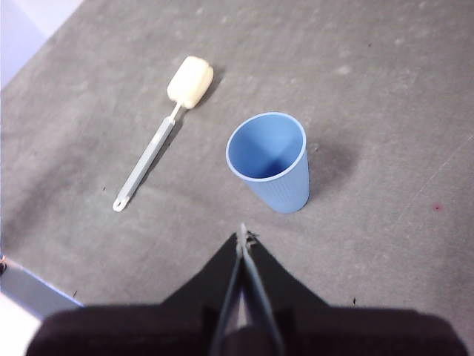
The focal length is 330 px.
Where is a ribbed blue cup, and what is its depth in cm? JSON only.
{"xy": [265, 151], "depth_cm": 39.9}
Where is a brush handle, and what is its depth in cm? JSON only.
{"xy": [144, 163], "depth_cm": 51.2}
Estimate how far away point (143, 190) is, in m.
0.50
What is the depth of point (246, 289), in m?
0.11
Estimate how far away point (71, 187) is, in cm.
54.7
